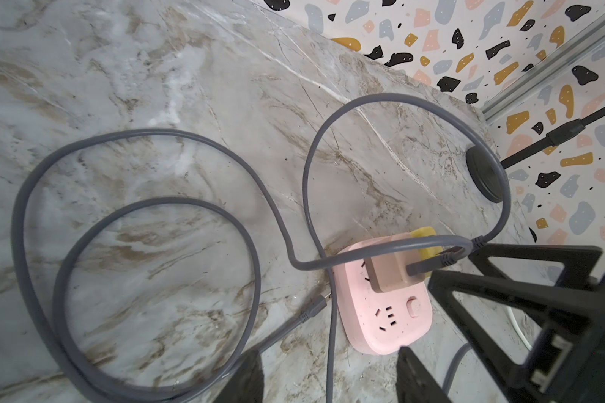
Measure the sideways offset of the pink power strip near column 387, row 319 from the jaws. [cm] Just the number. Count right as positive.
5.4
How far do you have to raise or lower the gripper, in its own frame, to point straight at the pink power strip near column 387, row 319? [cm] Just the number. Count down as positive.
9.5
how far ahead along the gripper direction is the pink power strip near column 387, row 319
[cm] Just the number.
10.6
